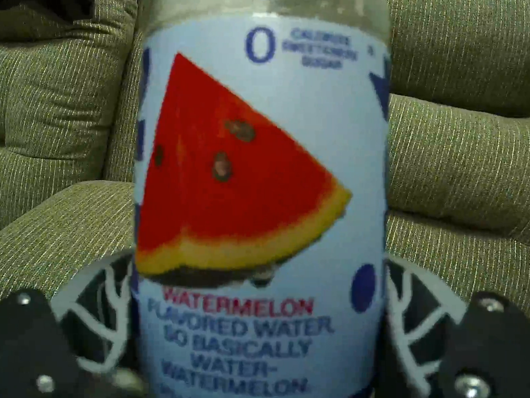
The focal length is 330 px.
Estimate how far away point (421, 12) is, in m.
0.500
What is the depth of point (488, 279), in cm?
43.8
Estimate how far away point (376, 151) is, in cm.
7.4
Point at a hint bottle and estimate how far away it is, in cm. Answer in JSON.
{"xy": [260, 276], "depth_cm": 6.1}
